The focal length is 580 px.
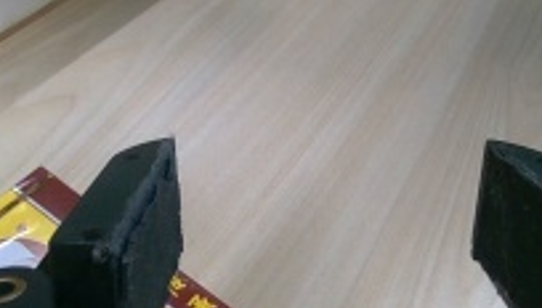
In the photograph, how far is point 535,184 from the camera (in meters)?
0.084

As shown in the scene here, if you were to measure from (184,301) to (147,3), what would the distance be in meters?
0.160

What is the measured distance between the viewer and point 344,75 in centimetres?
27.1

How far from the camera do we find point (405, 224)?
225 millimetres

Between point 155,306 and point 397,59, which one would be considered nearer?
point 155,306

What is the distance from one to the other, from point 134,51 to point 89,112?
0.040 metres

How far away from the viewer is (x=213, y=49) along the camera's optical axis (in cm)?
26.3

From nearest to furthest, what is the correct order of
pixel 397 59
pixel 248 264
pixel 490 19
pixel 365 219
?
1. pixel 248 264
2. pixel 365 219
3. pixel 397 59
4. pixel 490 19

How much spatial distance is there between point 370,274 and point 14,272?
0.515ft

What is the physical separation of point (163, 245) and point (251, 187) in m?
0.130

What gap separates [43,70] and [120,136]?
0.046 metres

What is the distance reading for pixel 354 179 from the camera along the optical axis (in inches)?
9.19

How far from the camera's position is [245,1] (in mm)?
288

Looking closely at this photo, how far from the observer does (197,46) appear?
26.2 cm

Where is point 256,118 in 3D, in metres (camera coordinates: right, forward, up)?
(-0.006, 0.242, 0.015)

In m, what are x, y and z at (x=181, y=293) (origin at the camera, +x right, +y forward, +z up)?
(-0.025, 0.164, -0.039)

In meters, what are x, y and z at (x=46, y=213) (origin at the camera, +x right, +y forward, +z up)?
(-0.066, 0.171, -0.018)

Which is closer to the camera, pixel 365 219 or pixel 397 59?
pixel 365 219

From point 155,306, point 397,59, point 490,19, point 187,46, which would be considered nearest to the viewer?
point 155,306

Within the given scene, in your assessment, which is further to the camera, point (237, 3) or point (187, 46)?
point (237, 3)

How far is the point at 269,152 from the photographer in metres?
0.233

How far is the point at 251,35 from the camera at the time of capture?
10.77 inches

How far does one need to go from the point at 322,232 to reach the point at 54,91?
119mm
